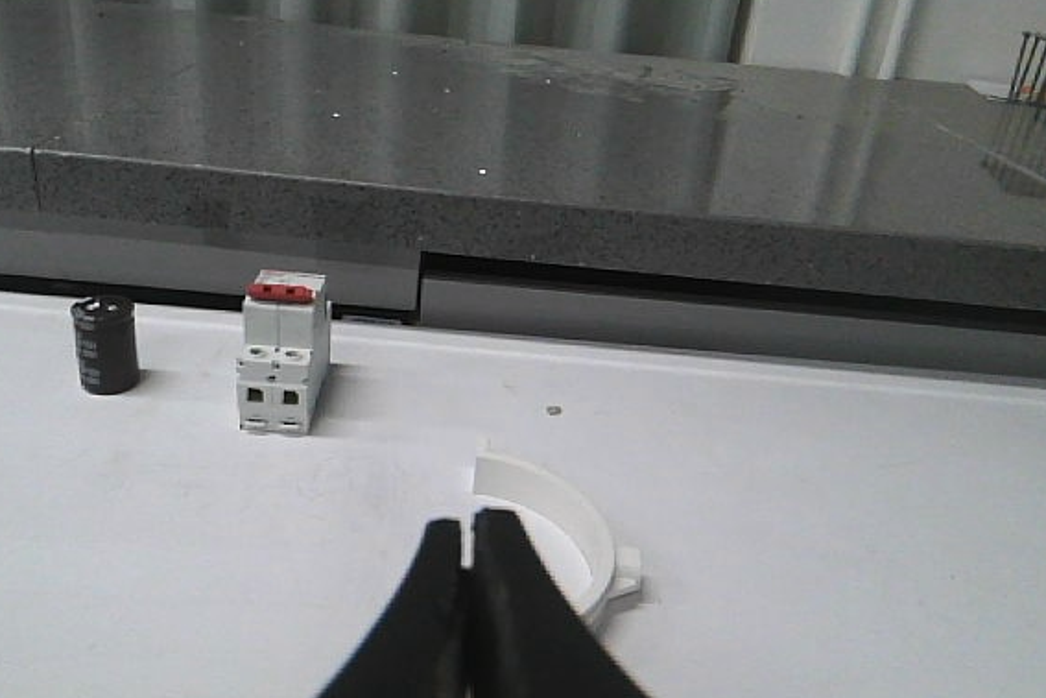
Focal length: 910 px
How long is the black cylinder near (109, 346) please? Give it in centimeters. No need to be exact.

5 centimetres.

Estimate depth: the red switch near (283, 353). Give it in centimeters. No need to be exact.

46 centimetres.

